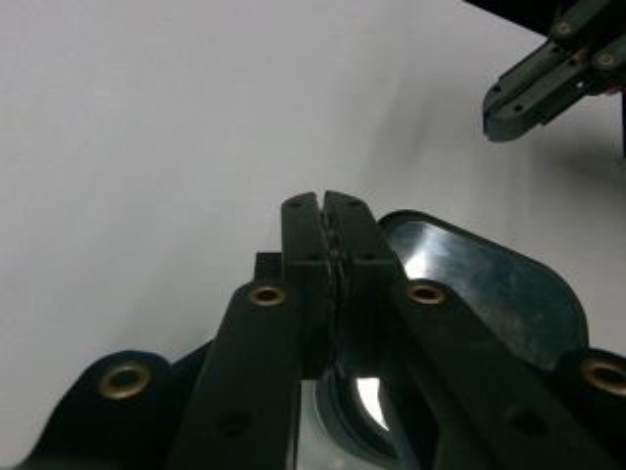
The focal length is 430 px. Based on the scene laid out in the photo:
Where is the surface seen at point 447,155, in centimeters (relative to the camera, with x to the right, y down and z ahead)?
(8.9, -5.3, 28.9)

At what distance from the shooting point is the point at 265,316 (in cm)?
7.0

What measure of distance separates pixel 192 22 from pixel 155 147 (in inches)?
4.60

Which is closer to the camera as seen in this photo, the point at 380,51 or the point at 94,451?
the point at 94,451

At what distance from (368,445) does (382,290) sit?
0.037 metres

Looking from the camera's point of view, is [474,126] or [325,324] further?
[474,126]

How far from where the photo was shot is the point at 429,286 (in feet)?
0.260

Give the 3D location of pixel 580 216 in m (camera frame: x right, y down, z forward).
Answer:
(0.179, -0.012, 0.294)

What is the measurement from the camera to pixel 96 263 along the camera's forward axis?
188 mm

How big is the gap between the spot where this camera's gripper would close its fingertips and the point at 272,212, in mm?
120

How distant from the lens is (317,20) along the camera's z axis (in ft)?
1.078

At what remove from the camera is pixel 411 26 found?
360 millimetres

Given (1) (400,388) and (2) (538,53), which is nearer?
(1) (400,388)

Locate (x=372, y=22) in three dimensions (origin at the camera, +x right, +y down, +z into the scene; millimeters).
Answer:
(48, -172, 346)

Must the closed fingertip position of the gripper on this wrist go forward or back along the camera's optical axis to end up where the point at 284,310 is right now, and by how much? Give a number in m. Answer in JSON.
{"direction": "back", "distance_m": 0.040}

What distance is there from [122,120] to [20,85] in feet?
0.192

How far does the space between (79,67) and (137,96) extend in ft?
0.130

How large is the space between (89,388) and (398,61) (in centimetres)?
32.7

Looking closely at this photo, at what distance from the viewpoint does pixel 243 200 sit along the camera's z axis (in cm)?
22.7

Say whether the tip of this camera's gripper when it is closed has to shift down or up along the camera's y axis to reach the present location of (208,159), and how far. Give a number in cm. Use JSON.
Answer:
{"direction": "up", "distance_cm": 4.4}

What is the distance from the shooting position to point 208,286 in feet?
0.648

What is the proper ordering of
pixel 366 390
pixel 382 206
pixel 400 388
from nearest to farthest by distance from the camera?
pixel 400 388 < pixel 366 390 < pixel 382 206

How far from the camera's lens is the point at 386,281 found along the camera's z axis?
8.4 cm

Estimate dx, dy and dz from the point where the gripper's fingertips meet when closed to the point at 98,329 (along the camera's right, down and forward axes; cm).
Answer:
(-9.4, 3.8, 6.2)

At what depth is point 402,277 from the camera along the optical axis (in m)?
0.086

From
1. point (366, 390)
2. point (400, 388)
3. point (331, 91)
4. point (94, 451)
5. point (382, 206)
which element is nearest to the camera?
point (94, 451)

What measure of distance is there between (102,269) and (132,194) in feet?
0.140
